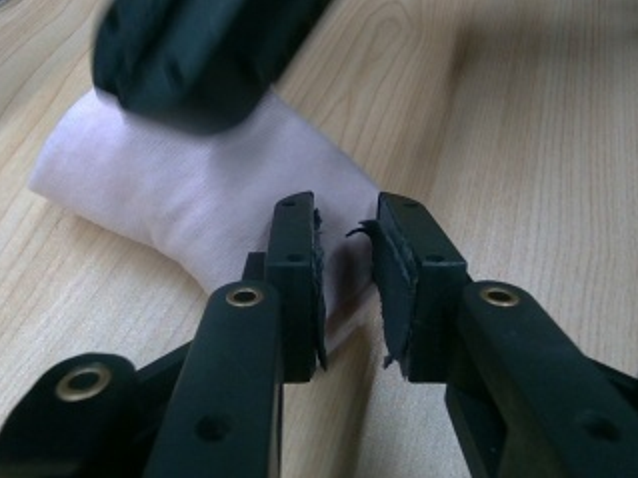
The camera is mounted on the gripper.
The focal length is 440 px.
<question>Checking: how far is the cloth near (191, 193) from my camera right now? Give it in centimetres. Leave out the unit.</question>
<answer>10.8</answer>
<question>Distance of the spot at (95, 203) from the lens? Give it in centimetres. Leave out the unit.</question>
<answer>11.5</answer>
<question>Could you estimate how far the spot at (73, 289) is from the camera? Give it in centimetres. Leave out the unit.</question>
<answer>12.1</answer>
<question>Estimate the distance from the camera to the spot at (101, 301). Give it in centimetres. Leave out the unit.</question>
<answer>11.9</answer>
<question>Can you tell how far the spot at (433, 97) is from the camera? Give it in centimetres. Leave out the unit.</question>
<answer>16.3</answer>
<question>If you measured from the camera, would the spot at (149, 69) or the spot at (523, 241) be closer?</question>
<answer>spot at (149, 69)</answer>
